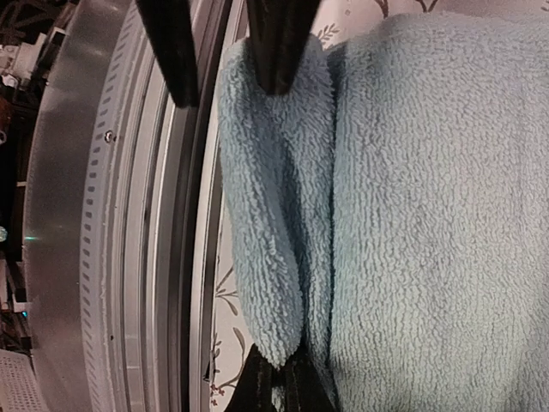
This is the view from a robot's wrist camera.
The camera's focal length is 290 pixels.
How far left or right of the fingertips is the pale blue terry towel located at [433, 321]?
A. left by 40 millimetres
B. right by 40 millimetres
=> B
